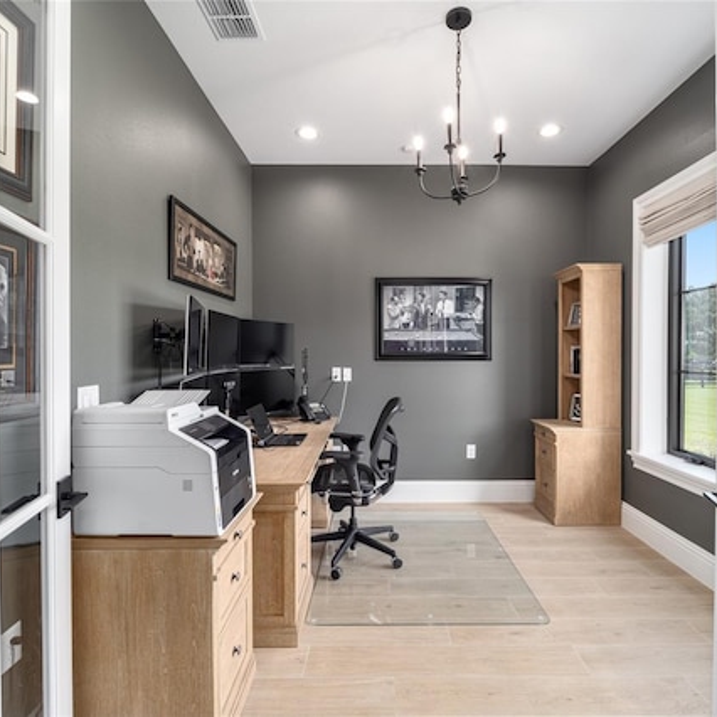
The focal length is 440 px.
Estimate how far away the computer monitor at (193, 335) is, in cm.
203.1
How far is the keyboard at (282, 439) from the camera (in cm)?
258.6
